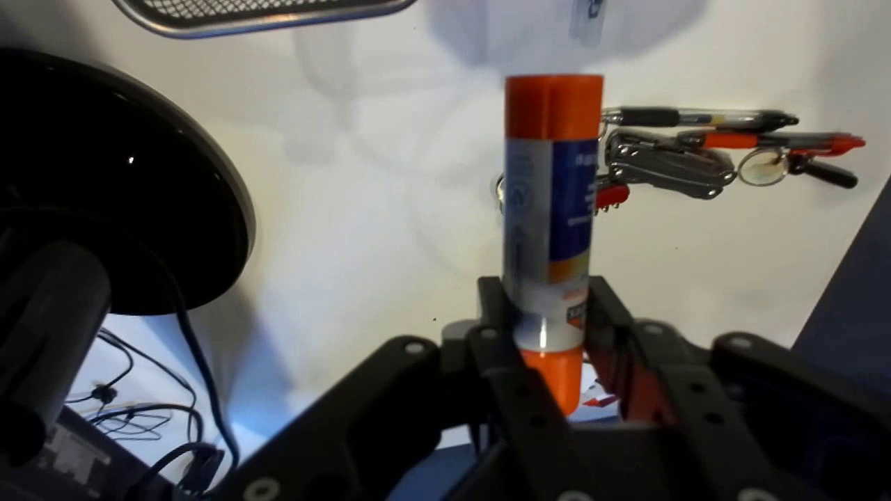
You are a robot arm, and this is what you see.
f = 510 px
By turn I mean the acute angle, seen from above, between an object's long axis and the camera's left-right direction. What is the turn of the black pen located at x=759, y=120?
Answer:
6°
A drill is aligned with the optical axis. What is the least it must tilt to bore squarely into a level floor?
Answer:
45°
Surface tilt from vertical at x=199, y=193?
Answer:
88°
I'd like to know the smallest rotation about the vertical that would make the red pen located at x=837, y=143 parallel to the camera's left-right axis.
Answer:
6°
